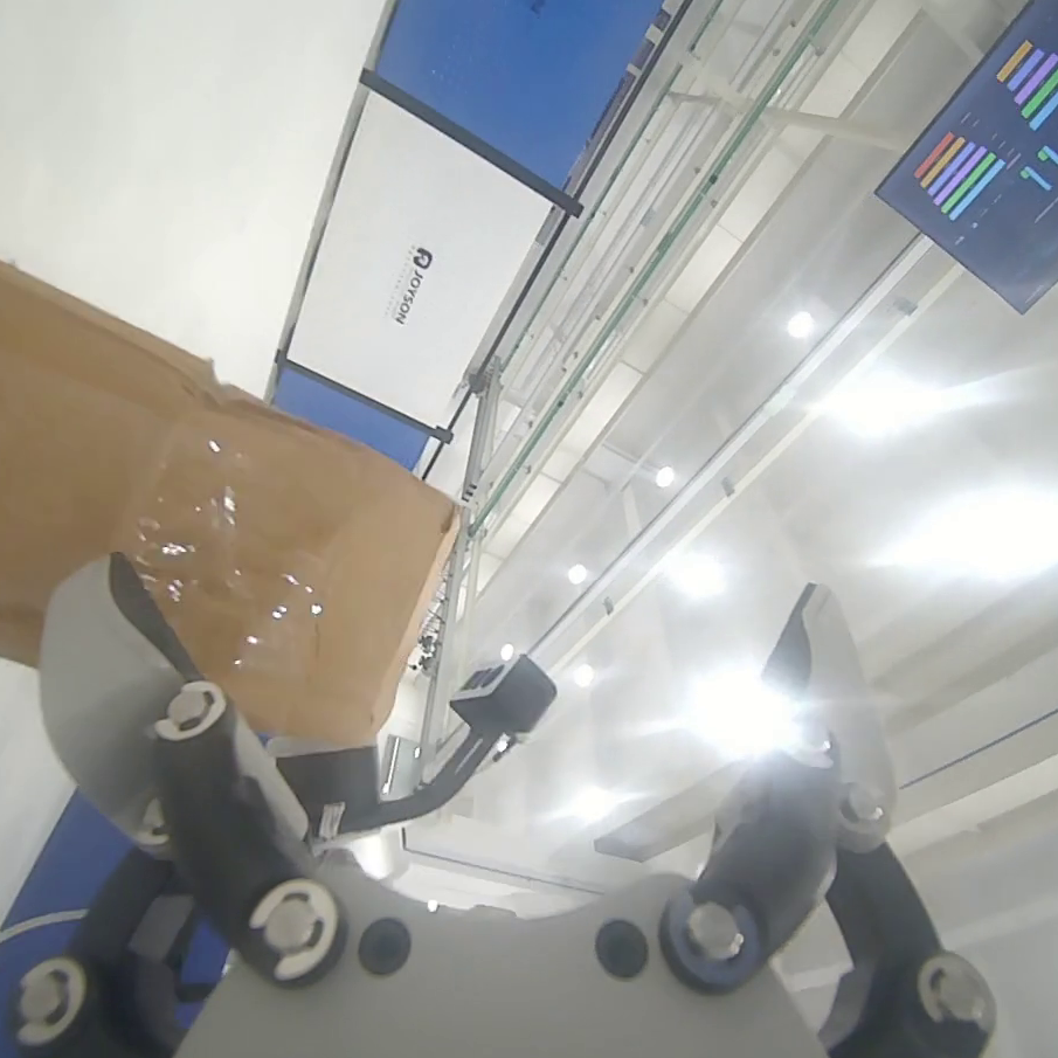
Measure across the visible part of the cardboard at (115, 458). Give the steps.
Real size ≈ 7.4 cm
Opposite edges: (18, 660), (170, 346)
Size in pixels = √((170 - 18)² + (660 - 346)²) = 349 px
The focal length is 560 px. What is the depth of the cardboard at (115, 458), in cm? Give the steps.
Distance = focal length × real size / size in pixels = 560 × 7.4 / 349 = 11.9 cm
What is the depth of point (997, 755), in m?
3.56
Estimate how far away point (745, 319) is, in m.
4.82
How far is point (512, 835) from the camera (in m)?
6.44
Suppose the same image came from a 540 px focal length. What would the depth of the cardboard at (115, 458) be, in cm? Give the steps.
Distance = focal length × real size / size in pixels = 540 × 7.4 / 349 = 11.4 cm
